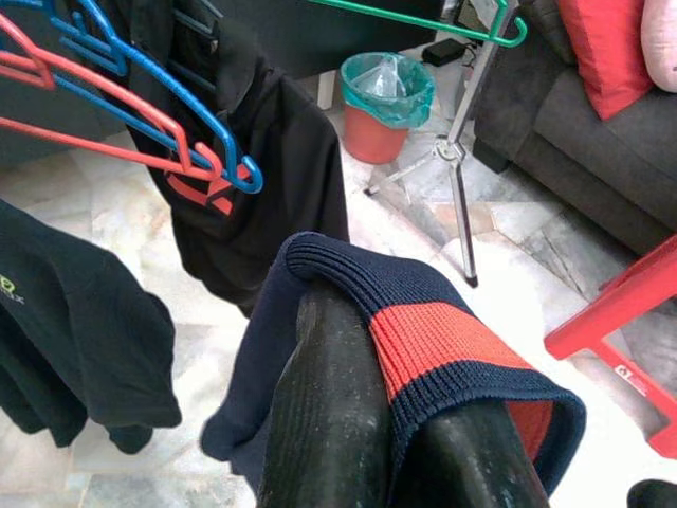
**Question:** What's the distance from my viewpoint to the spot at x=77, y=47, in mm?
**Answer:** 356 mm.

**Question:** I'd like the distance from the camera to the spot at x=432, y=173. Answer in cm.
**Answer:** 139.8 cm.

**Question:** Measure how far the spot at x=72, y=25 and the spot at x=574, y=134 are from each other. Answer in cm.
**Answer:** 113.2 cm.

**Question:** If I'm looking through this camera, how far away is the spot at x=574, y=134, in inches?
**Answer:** 43.8 in.

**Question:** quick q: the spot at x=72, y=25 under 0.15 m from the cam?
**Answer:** No.

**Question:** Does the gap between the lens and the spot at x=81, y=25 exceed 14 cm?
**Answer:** Yes.

